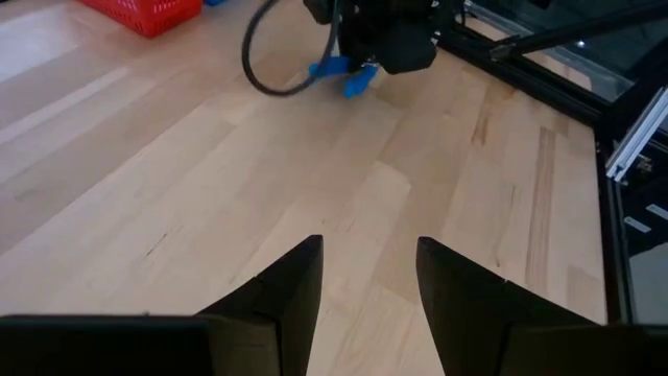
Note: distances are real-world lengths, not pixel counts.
If I drew a straight line from the spot at pixel 344,40 to the spot at pixel 636,227, how long would it be? Round it. Answer in a sentence.
Answer:
Measured in 3D, the distance from the spot at pixel 344,40 to the spot at pixel 636,227 is 63 centimeters.
In terms of distance from the camera, by what margin does the spot at pixel 585,197 exceed the spot at pixel 288,360? Round it. Answer in a sentence.
Answer:
The difference in camera distance, the spot at pixel 585,197 minus the spot at pixel 288,360, is 38 centimeters.
What's the camera depth reading for the spot at pixel 591,130? Round it. Answer in a sentence.
Answer:
The z-distance from the camera to the spot at pixel 591,130 is 55 centimeters.
What is the distance between the camera and the spot at pixel 636,227? Round it. Answer in a sentence.
Answer:
The z-distance from the camera to the spot at pixel 636,227 is 62 centimeters.
How far is the spot at pixel 341,98 from where the picture was taken? Round it. Answer in a sentence.
Answer:
Along the camera's viewing axis, the spot at pixel 341,98 is 42 centimeters out.
Tell me how far into the scene the spot at pixel 344,40 sits, measured from the camera. Round it. Answer in a sentence.
Answer:
In camera coordinates, the spot at pixel 344,40 has a depth of 39 centimeters.
